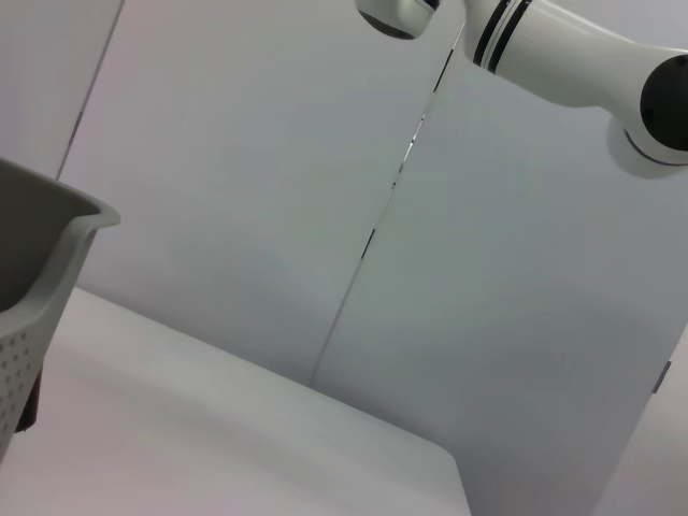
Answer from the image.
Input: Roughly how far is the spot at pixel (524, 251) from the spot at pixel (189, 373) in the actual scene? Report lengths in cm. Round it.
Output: 41
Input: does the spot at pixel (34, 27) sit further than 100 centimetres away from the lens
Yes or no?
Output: no
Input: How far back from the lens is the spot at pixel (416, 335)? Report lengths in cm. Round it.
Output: 81
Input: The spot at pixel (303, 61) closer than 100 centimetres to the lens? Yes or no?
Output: yes
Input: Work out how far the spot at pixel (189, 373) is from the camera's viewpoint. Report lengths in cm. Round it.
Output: 67
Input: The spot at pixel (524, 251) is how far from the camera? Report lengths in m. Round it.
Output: 0.79
